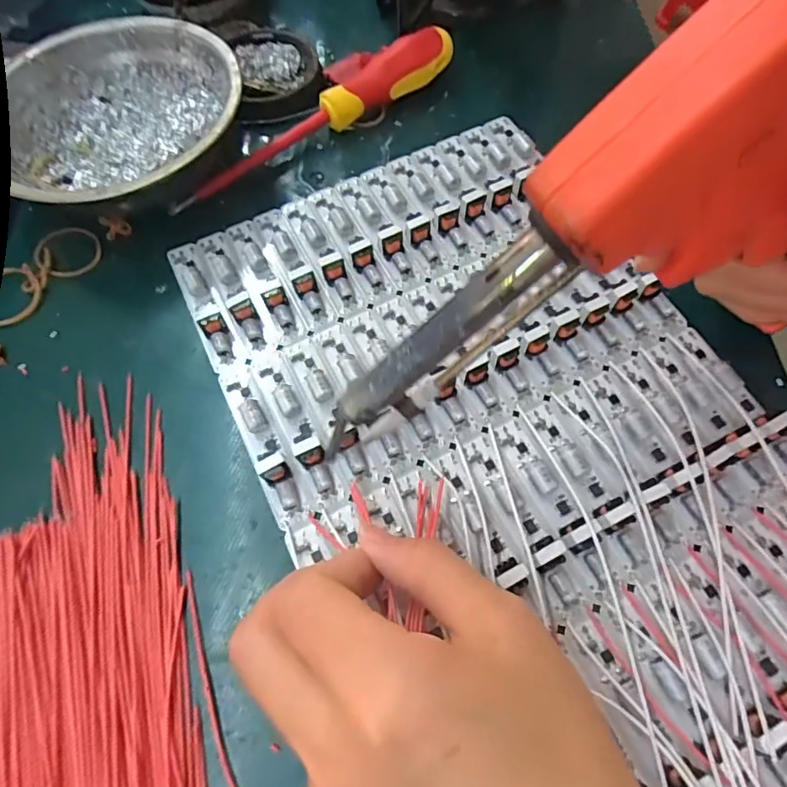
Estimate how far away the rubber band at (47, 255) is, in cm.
25.4
